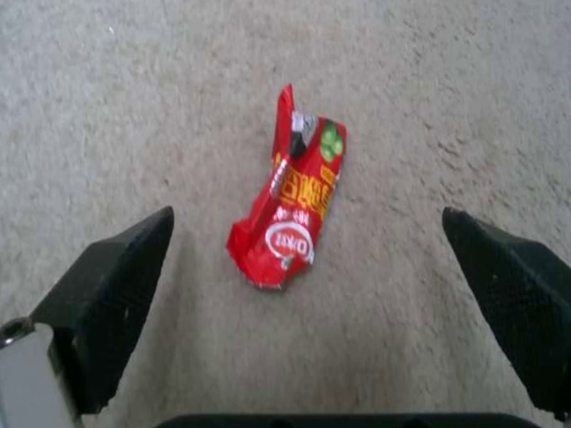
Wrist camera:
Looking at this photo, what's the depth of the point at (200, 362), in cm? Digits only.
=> 12.3
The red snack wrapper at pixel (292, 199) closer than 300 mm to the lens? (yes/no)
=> yes
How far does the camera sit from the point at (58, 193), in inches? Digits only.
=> 5.2
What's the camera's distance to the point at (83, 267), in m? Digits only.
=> 0.081
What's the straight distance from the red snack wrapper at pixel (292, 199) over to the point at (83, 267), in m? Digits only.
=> 0.083
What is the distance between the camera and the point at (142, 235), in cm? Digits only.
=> 9.7
